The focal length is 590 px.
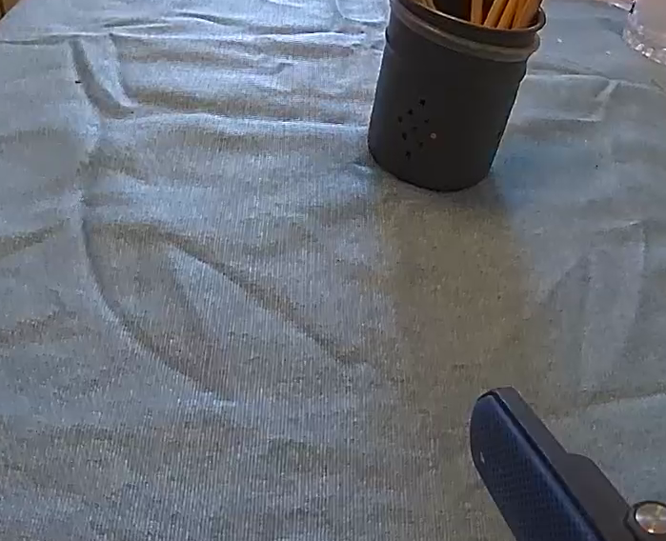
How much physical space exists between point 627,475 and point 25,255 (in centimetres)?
28.6

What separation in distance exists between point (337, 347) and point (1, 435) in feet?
0.453

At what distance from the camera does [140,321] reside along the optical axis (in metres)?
0.234

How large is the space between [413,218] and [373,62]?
161mm

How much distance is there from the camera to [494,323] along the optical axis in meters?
0.260

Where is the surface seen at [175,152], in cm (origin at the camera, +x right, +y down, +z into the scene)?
(-8.6, -6.5, 30.9)

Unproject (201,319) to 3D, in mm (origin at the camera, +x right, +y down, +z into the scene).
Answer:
(-54, 21, 239)

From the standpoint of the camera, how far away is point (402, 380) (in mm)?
234

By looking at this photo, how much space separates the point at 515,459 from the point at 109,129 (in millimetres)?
294

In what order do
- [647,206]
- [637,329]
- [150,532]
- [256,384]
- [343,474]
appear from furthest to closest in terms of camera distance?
[647,206], [637,329], [256,384], [343,474], [150,532]

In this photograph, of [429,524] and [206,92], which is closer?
[429,524]

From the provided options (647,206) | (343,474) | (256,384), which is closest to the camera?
(343,474)

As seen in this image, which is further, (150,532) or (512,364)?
(512,364)

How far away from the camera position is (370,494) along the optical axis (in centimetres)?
20.0

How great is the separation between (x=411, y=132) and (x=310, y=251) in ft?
0.269

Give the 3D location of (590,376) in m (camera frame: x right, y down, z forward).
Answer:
(0.118, 0.049, 0.246)

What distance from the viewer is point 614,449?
0.729ft

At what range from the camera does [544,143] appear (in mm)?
362

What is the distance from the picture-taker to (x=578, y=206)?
12.79 inches

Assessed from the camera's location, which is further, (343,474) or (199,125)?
(199,125)

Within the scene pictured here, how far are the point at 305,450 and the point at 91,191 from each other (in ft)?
0.561

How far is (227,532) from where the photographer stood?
7.19 inches

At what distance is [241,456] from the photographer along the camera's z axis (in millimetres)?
202
